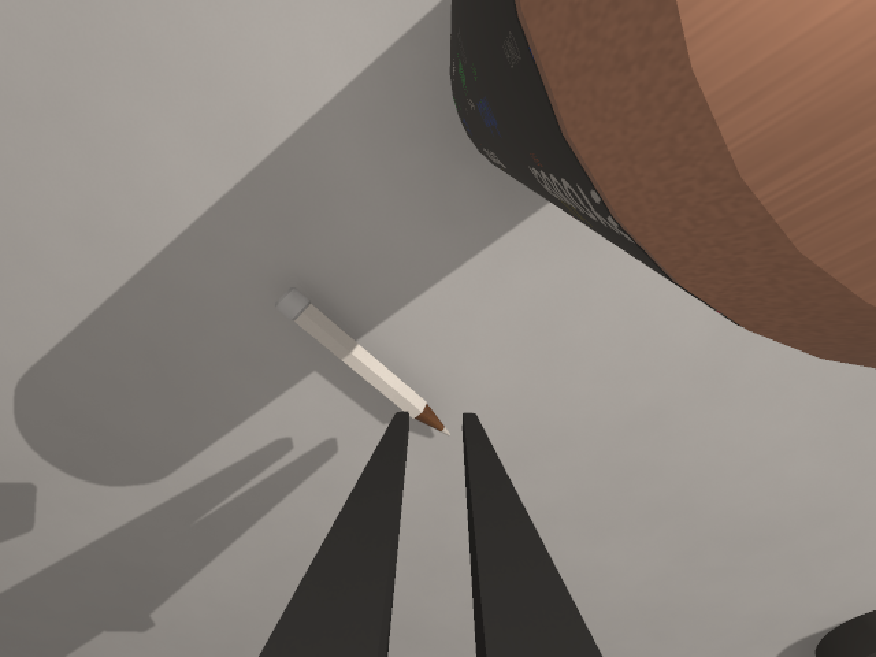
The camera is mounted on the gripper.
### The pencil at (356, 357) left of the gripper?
Yes

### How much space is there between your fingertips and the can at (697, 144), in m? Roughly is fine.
Roughly 0.12 metres

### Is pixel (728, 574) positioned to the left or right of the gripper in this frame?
Right

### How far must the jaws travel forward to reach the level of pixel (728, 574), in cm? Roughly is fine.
Roughly 3 centimetres

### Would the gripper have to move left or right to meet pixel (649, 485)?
Right

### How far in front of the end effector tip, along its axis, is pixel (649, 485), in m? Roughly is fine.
Roughly 0.04 metres

